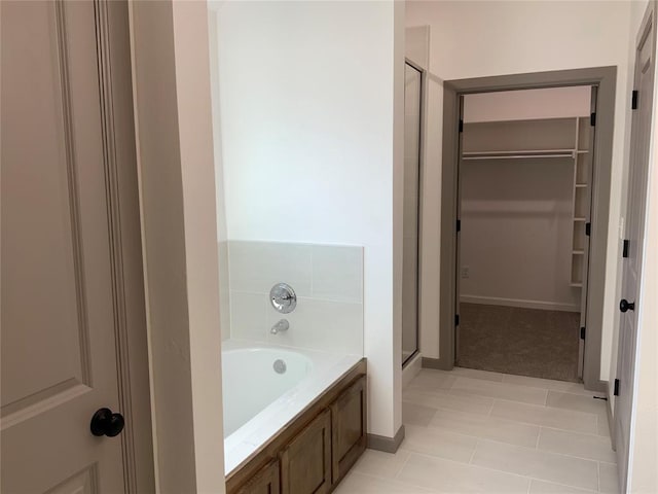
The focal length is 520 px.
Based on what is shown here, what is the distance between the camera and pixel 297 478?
2.17 meters

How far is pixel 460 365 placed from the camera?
421cm

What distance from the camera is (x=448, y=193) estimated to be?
3926 millimetres

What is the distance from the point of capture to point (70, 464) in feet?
3.81

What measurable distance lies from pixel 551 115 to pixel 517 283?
186cm

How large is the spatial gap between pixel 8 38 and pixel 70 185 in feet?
1.02

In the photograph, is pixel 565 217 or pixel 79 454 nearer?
pixel 79 454

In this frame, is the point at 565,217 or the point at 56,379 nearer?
the point at 56,379

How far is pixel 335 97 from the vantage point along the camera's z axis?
273 centimetres

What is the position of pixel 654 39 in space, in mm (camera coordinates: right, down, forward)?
(1266, -806, 2023)

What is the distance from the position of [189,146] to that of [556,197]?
17.0ft

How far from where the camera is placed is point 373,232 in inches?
108

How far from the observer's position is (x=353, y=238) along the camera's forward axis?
9.17 ft

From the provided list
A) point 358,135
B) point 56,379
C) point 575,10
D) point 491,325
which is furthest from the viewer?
point 491,325

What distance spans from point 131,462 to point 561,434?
262 centimetres

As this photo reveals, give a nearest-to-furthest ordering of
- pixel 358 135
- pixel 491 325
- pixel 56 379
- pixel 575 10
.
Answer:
1. pixel 56 379
2. pixel 358 135
3. pixel 575 10
4. pixel 491 325

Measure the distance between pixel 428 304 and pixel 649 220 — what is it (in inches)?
91.3

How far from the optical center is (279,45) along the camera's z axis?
9.21 ft

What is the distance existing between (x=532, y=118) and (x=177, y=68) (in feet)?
16.1

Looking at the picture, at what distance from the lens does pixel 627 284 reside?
2584 millimetres

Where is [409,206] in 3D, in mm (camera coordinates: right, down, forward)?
(584, -294, 3762)

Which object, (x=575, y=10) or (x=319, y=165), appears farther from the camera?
(x=575, y=10)

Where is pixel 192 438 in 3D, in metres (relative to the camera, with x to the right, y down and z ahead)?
(-0.35, 0.49, 1.34)
